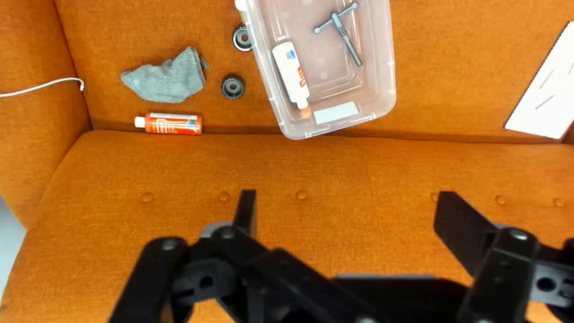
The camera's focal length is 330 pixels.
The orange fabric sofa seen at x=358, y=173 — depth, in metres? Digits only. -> 0.819
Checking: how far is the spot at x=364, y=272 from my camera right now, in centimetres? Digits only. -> 62.6
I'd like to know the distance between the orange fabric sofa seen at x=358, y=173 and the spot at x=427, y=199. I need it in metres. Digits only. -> 0.169
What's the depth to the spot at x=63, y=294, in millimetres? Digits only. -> 537
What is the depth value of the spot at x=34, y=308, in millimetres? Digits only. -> 518
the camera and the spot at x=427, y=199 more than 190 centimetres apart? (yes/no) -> No.
